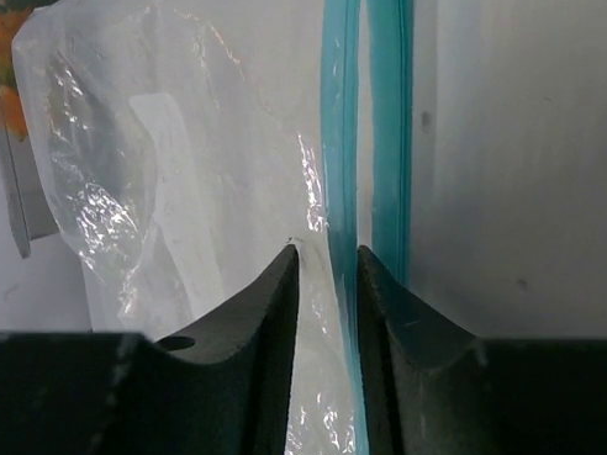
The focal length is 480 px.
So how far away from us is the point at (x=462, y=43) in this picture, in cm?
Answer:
About 10.7 cm.
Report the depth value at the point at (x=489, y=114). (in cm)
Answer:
Somewhere near 10.6 cm.
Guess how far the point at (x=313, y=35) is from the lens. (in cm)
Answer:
Looks like 15.0 cm.
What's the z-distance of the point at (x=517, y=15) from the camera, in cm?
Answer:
Around 9.5 cm.
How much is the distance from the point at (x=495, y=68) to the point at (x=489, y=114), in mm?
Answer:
Looks like 10 mm.
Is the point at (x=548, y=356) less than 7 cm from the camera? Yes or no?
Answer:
Yes
